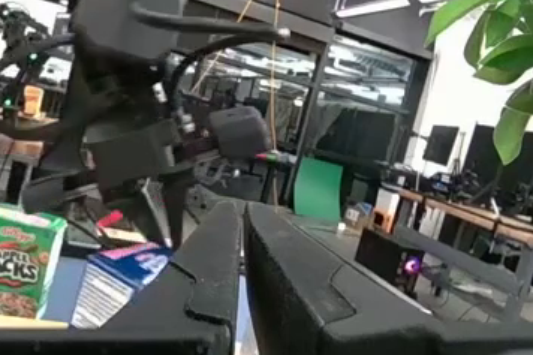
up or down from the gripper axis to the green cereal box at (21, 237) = down
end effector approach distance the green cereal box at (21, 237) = 13 in
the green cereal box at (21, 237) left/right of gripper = left
